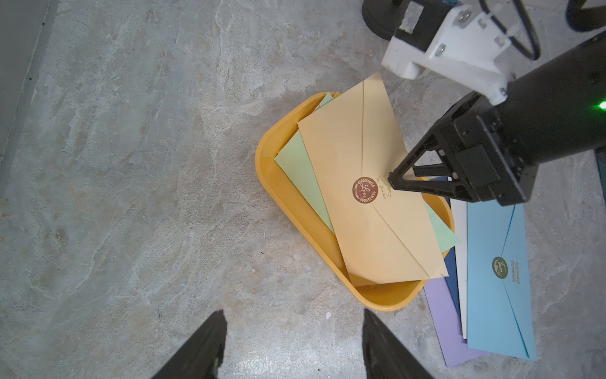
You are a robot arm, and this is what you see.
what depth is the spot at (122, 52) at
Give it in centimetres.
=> About 31.3 centimetres
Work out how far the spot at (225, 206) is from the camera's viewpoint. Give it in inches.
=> About 11.3 inches
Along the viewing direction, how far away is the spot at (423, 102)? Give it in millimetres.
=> About 365 millimetres
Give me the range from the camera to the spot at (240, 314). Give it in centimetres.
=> About 26.4 centimetres
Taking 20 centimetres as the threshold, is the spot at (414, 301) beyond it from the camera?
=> Yes
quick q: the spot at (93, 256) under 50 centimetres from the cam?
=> Yes
